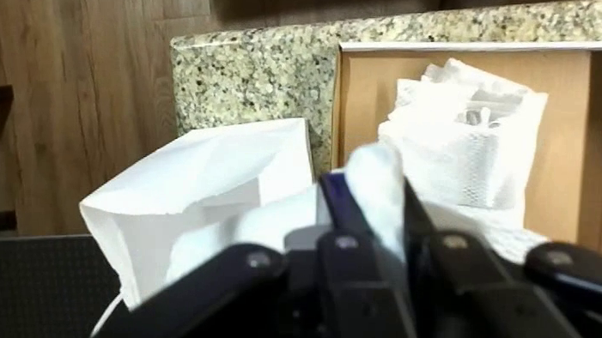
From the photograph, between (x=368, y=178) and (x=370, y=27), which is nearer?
(x=368, y=178)

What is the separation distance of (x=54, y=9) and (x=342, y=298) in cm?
178.8

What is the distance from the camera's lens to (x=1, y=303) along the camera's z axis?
1.829 meters

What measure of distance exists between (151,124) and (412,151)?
115.0 centimetres

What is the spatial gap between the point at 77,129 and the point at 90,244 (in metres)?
0.337

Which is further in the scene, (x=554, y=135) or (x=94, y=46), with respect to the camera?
(x=94, y=46)

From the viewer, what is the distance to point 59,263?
1.801 m

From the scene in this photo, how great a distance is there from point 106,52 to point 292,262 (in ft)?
5.553

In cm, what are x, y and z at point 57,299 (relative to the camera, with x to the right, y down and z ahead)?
(-72.0, 38.7, 181.7)

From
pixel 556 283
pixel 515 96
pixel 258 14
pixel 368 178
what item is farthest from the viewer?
pixel 258 14

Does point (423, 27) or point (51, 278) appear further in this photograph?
point (51, 278)

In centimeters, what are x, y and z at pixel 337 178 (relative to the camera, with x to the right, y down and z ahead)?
(0.9, 0.2, 16.4)

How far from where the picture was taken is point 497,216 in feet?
2.352

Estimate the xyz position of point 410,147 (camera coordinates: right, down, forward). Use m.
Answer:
(0.121, -0.025, 0.714)

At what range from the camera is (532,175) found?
77.3 cm

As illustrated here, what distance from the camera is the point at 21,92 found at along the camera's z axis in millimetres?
1743

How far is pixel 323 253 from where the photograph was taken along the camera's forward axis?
0.125m

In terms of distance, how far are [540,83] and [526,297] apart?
2.298ft

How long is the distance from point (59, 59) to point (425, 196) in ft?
4.329

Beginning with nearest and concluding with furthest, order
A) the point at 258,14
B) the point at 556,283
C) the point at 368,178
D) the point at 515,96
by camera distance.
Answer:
the point at 556,283 < the point at 368,178 < the point at 515,96 < the point at 258,14

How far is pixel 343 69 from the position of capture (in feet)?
2.487

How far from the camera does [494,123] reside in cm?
69.8

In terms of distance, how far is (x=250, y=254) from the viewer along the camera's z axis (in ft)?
0.404
